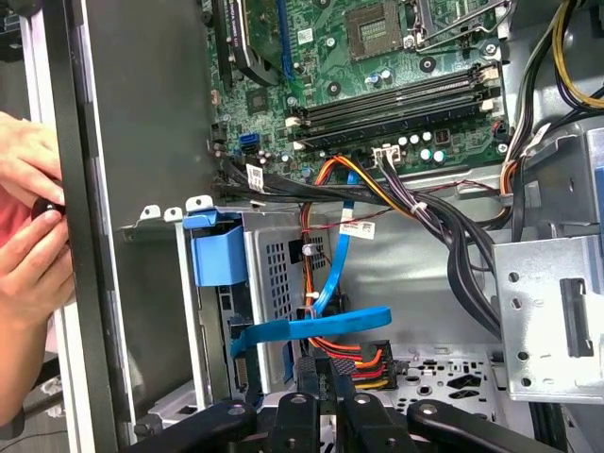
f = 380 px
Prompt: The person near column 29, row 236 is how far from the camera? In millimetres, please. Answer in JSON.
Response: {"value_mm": 388}

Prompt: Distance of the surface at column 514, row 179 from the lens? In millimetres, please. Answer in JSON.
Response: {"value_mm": 212}

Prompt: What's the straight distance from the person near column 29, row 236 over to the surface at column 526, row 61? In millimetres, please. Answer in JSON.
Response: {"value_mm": 479}

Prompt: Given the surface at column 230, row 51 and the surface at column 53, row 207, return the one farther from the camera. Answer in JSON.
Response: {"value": "surface at column 53, row 207"}

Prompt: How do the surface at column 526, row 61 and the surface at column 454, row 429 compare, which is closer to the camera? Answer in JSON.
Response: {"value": "surface at column 454, row 429"}

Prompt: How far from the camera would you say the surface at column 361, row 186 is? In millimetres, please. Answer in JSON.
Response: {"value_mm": 265}

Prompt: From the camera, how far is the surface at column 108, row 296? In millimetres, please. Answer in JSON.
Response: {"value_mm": 211}

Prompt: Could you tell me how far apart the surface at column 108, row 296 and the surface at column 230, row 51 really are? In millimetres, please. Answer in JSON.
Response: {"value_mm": 250}

